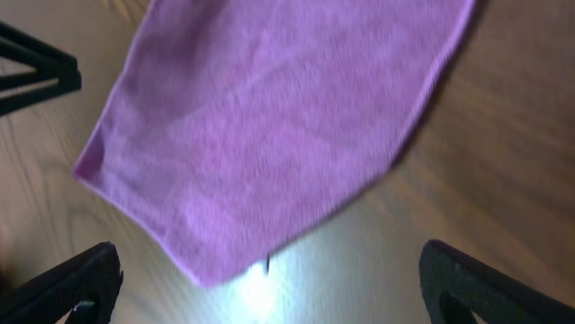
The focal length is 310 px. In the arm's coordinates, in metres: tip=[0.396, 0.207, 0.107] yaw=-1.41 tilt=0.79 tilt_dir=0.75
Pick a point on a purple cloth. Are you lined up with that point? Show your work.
Purple cloth: pixel (273, 87)
Going straight down, the gripper lands at: (356, 241)
Gap right in the image: about -0.058 m
Gap up in the image: about 0.113 m
Image right, in the arm's axes = (cos(yaw), sin(yaw)) = (cos(-1.41), sin(-1.41)) = (0.160, -0.987)
Image up, in the arm's axes = (-sin(yaw), cos(yaw)) = (0.987, 0.160)
Move = gap right * image right + gap up * image up = -0.058 * (0.160, -0.987) + 0.113 * (0.987, 0.160) = (0.102, 0.075) m
Goal = tip + move = (0.396, 0.207) + (0.102, 0.075) = (0.498, 0.282) m
Distance to move = sqrt(0.102^2 + 0.075^2) = 0.127 m
Lined up (within 0.02 m)? 0.127 >= 0.02, so no
